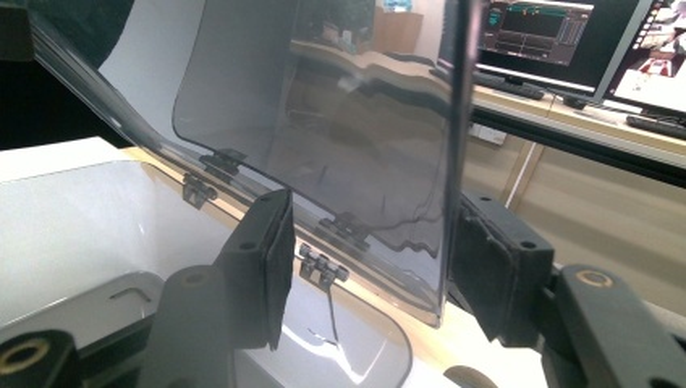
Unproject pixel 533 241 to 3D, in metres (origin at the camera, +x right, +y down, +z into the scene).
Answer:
(0.040, 0.010, 0.074)

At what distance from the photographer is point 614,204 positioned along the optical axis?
43.40 inches

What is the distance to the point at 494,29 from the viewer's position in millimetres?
1429

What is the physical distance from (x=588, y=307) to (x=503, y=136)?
1253 mm

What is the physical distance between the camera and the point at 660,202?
1038 mm

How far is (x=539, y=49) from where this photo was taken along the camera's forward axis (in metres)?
1.360

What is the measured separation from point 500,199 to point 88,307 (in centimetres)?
128.3

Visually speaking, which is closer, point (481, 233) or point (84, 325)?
point (481, 233)

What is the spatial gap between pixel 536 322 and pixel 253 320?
59mm

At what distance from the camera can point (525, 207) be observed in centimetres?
125.1

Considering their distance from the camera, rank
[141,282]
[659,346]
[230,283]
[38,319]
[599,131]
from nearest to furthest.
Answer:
[659,346] < [230,283] < [38,319] < [141,282] < [599,131]

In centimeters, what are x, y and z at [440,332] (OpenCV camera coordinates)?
(8.8, 12.5, 31.4)

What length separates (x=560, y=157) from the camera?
1.144m

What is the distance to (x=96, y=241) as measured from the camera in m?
0.249

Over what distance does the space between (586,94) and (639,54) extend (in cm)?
18.5

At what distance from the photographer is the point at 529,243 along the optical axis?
7.3 cm

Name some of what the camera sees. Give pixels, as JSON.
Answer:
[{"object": "lid", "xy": [340, 122]}]
